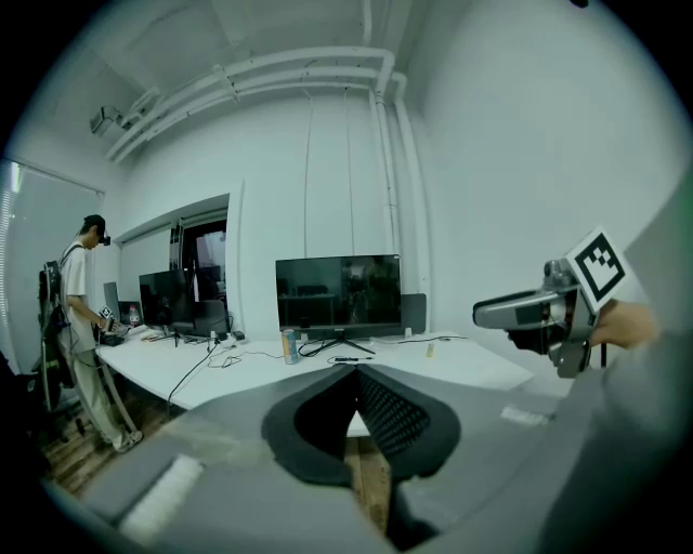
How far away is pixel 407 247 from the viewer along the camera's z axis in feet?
3.256

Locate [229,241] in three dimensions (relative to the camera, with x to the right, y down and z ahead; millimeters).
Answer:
(-823, -263, 951)

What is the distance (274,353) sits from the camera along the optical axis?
29.27 inches

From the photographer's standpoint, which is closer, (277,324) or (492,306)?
(492,306)

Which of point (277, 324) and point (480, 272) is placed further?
point (277, 324)

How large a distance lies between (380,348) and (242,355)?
0.702m

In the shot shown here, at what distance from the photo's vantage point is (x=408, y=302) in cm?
88.2

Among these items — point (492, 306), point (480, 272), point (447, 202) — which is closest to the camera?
point (492, 306)

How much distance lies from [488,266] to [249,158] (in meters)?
1.720

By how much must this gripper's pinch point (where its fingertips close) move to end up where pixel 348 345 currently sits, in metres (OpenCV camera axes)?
(-0.017, 0.294, 0.719)

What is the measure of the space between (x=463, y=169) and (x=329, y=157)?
87.3 cm

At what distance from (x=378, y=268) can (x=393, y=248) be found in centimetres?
23.4

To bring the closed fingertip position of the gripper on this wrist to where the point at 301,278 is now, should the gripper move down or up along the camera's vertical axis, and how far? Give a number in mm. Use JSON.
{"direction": "up", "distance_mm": 61}

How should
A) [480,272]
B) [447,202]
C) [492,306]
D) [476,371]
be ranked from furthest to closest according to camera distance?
1. [447,202]
2. [480,272]
3. [476,371]
4. [492,306]

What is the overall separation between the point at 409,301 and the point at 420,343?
237mm

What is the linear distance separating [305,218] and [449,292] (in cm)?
106.3

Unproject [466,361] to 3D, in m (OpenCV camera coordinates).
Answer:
(0.479, 0.338, 0.548)

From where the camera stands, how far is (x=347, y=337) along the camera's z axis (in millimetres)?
893

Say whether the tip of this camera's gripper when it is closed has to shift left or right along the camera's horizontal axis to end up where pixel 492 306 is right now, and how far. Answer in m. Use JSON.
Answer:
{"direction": "right", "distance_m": 0.149}

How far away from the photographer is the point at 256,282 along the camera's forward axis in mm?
984

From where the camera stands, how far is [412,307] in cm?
88.4

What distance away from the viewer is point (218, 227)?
1170 mm

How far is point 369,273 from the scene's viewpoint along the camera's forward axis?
2.527 feet

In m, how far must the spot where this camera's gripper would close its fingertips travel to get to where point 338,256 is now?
0.684

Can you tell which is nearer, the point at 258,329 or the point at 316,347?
the point at 316,347

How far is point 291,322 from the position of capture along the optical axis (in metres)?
0.780

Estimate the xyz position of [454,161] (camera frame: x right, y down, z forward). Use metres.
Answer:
(0.657, -0.749, 0.790)
